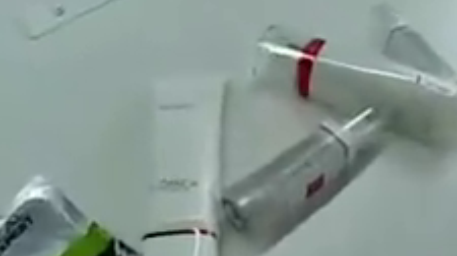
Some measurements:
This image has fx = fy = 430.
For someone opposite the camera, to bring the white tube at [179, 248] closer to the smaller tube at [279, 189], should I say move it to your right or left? left
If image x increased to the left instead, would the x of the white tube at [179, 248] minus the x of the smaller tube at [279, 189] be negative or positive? positive
